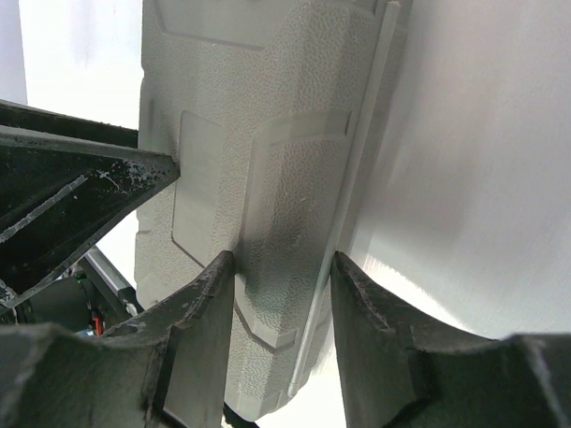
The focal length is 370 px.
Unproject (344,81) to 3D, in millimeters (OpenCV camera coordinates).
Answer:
(18, -41, 112)

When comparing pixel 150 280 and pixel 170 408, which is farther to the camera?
pixel 150 280

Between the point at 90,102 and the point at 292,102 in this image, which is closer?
the point at 292,102

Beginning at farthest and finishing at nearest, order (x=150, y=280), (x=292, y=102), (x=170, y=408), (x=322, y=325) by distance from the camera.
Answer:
(x=150, y=280), (x=322, y=325), (x=292, y=102), (x=170, y=408)

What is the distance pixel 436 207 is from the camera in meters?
0.135

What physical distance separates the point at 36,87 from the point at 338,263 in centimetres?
51.3

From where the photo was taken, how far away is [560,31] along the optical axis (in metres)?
0.103

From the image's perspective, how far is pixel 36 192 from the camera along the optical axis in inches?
5.26

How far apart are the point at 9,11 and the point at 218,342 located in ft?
2.065

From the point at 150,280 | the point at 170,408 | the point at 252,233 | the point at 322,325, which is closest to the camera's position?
the point at 170,408

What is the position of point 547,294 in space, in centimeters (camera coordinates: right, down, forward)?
(8.4, 2.6, 11.5)

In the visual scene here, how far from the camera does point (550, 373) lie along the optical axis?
0.032 meters

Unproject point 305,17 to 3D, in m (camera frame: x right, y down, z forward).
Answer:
(0.006, -0.058, 0.107)

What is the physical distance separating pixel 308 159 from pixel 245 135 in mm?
27

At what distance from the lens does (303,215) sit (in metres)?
0.126

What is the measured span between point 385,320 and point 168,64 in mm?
139

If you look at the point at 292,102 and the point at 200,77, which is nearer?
the point at 292,102

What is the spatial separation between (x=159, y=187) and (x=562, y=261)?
15.3 cm

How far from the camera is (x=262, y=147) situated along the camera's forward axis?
0.417 ft

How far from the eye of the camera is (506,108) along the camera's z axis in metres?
0.115

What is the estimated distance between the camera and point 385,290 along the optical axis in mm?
101

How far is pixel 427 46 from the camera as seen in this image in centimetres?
12.9

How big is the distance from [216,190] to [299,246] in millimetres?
44
